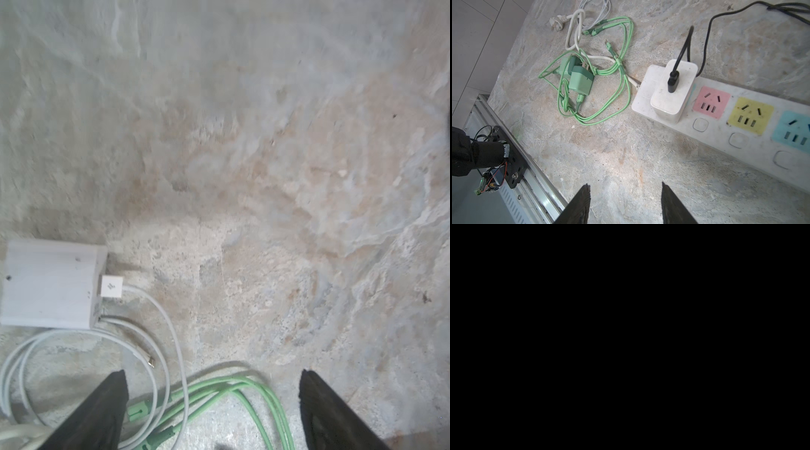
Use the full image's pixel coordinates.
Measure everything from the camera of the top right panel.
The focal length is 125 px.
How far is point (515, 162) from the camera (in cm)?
33.0
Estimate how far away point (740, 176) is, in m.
0.17
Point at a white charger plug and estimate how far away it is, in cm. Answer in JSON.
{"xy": [669, 95], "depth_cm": 13.1}
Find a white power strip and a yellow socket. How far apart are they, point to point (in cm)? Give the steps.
White power strip: pixel (710, 124), depth ≈ 16.3 cm
Yellow socket: pixel (750, 115), depth ≈ 14.9 cm
Difference across the image ≈ 4.0 cm
Depth difference = 16.3 − 14.9 = 1.4 cm
Total distance = √(difference across the image² + depth difference²) = √(4.0² + 1.4²) = 4.2 cm
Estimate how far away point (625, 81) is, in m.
0.25
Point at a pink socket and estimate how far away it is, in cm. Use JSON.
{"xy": [710, 102], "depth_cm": 16.6}
